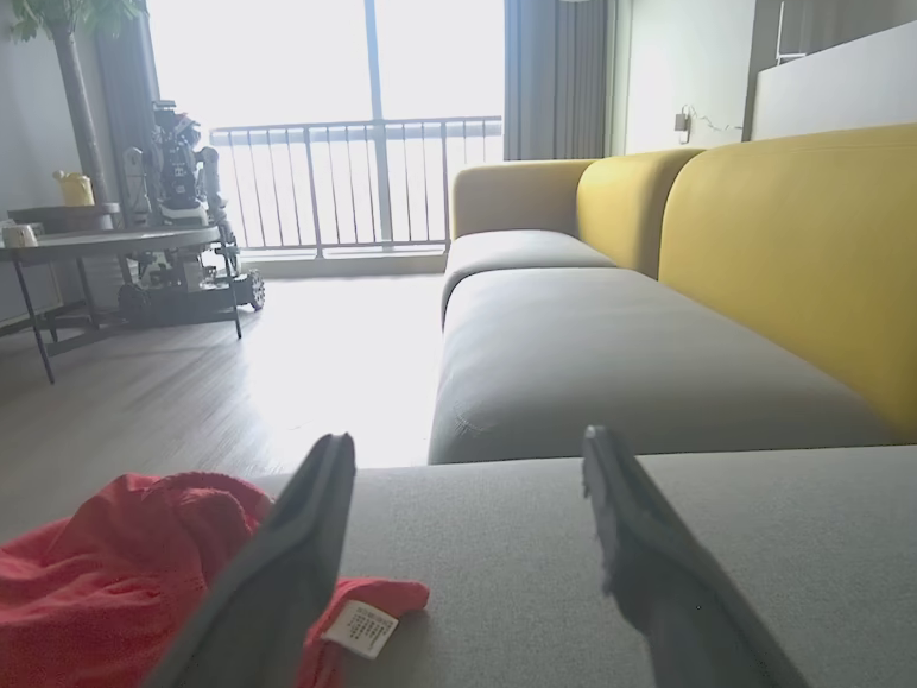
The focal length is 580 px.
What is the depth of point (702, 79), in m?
2.082
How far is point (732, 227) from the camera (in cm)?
121.9
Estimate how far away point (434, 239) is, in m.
4.127
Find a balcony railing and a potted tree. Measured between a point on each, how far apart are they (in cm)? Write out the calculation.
Balcony railing: pixel (358, 170), depth ≈ 396.9 cm
Potted tree: pixel (61, 16), depth ≈ 272.9 cm
Gap in the image plane ≈ 127.9 cm
Depth gap = 396.9 - 272.9 = 124.0 cm
Straight-line distance = sqrt(gap in the image plane^2 + depth gap^2) = sqrt(127.9^2 + 124.0^2) = 178.1 cm
